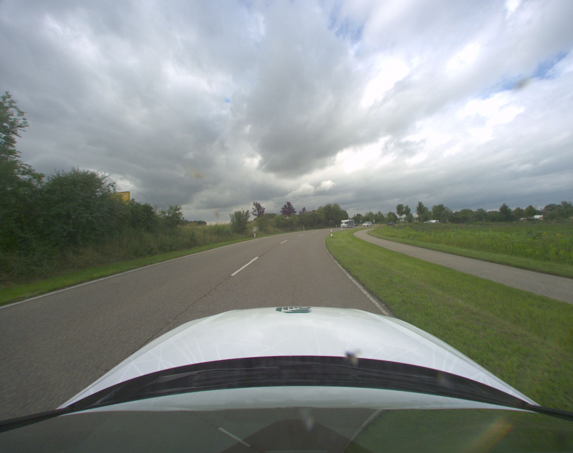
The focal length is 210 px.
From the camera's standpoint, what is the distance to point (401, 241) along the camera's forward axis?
18525 mm

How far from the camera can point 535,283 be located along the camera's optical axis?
5621mm

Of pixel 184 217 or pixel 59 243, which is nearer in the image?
pixel 59 243

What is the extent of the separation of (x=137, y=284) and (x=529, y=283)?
10353 mm

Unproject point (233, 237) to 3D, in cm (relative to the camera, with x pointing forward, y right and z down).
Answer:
(2533, -676, 138)

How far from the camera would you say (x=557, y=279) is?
5.98 meters

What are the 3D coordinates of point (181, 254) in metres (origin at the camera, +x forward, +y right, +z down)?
(10.89, -5.55, 1.49)

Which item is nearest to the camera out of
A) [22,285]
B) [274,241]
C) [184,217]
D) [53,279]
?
[22,285]

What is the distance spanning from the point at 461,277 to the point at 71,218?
13362 mm

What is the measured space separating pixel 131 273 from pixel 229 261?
337cm

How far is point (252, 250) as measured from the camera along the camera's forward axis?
43.5 feet

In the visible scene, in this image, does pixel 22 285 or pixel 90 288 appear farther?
pixel 22 285

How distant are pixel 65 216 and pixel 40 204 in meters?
0.73

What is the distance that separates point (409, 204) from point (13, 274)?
85.7 meters

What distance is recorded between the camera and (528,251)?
867cm

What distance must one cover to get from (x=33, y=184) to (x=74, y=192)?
101cm

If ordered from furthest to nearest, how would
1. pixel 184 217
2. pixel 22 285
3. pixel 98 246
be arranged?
pixel 184 217 > pixel 98 246 > pixel 22 285

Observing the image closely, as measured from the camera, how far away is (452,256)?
33.9 feet

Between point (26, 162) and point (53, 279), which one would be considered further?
point (26, 162)

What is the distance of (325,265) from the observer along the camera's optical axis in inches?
320

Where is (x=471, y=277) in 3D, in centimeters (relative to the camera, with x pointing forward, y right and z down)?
(600, 507, 145)

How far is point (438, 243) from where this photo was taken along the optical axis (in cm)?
1459

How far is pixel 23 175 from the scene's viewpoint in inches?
278
